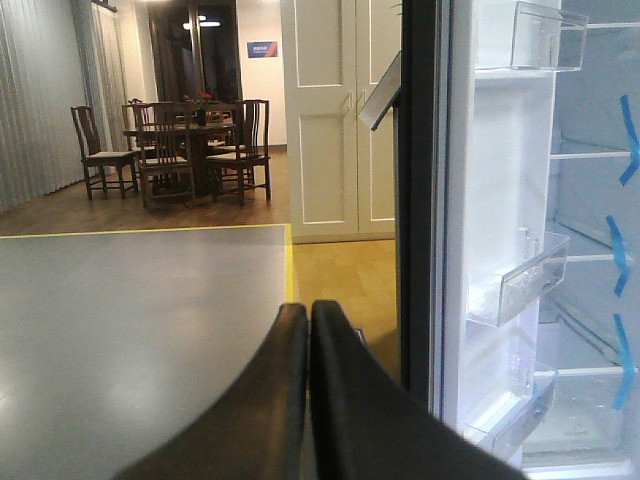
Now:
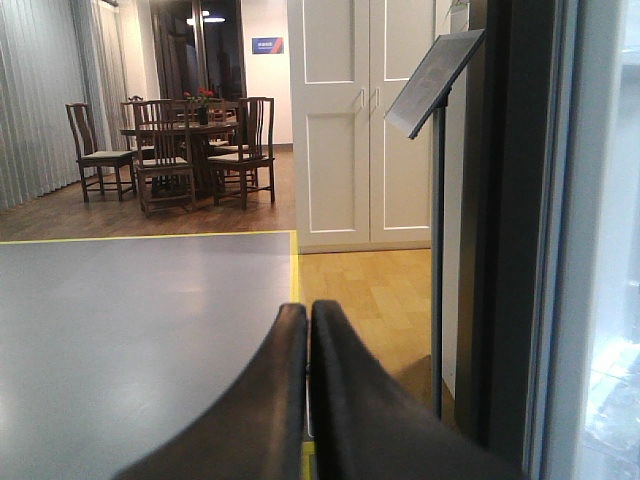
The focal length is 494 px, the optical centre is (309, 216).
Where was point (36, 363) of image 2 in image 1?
[59, 336]
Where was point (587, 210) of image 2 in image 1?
[459, 169]
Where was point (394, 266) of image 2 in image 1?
[380, 253]
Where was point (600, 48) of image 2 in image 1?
[461, 72]
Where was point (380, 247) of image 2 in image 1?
[367, 237]
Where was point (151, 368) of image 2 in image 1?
[162, 338]
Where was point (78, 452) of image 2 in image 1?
[104, 402]
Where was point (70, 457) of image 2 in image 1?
[98, 406]
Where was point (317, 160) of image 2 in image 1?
[309, 157]
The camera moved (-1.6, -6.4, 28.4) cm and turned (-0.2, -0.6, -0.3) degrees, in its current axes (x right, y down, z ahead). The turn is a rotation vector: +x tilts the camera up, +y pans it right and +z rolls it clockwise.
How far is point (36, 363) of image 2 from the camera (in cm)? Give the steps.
In image 1: (59, 336)
Lens distortion: small
Without the rotation = (59, 336) rotated by (0.2, 0.6, 0.3) degrees = (65, 332)
Parallax in y = 332 - 363 = -31 px
Pixels from centre = 332 - 216 = 116 px
Depth = (focal length * move down - pixels from centre * move ahead) / parallax = (494 * (-6.4) - 116 * 28.4) / (-31) = (-3161.6 - 3294.4) / (-31) = -6456 / (-31) = 208.3 cm
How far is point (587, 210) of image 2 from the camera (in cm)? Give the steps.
In image 1: (459, 169)
Lens distortion: small
Without the rotation = (459, 169) rotated by (0.2, 0.6, 0.3) degrees = (465, 168)
Parallax in x = 465 - 587 = -122 px
Pixels from centre = 465 - 309 = 156 px
Depth = (focal length * move right - pixels from centre * move ahead) / parallax = (494 * (-1.6) - 156 * 28.4) / (-122) = (-790.4 - 4430.4) / (-122) = -5220.8 / (-122) = 42.8 cm
